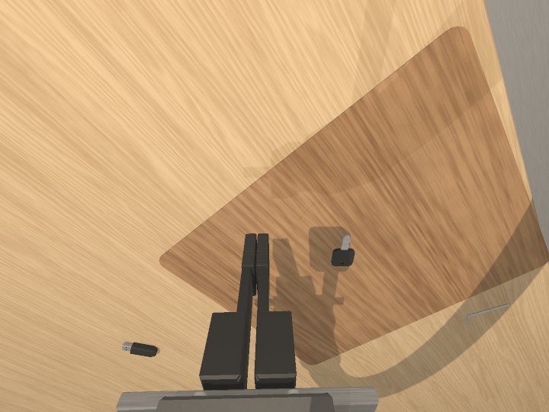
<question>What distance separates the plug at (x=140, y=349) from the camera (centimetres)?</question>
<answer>Around 36.4 centimetres.</answer>
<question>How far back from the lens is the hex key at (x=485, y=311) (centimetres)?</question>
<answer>The hex key at (x=485, y=311) sits about 34.4 centimetres away.</answer>
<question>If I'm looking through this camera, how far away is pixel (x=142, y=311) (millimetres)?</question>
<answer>Looks like 335 millimetres.</answer>
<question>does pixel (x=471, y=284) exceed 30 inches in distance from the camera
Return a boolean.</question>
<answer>false</answer>
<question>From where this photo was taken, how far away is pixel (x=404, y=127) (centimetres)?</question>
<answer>Depth: 21.6 centimetres.</answer>
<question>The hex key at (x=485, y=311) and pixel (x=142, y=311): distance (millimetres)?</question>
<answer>Roughly 452 millimetres in a straight line.</answer>
